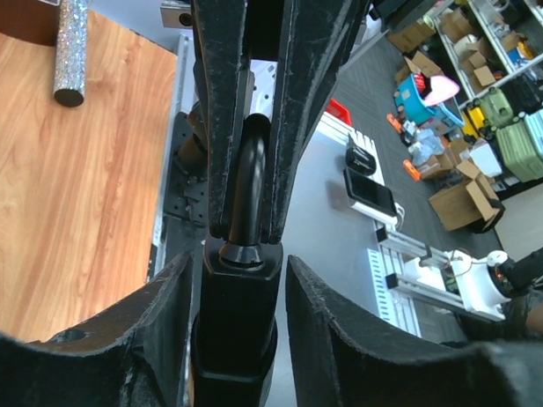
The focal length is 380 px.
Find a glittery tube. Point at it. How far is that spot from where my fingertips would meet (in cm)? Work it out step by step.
Where the fingertips would meet: pixel (238, 259), depth: about 14.9 cm
Glittery tube: pixel (72, 48), depth: about 52.5 cm
Forward = object depth - fingertip depth = 52.5 - 14.9 = 37.6 cm
Right of the fingertips: about -23.4 cm
Down from the fingertips: about -24.8 cm
Straight-line distance = sqrt(forward^2 + right^2 + down^2) = sqrt(37.6^2 + (-23.4)^2 + (-24.8)^2) = 50.8 cm
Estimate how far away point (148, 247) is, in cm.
50.0
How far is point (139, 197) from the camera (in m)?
0.526
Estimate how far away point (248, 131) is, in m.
0.104
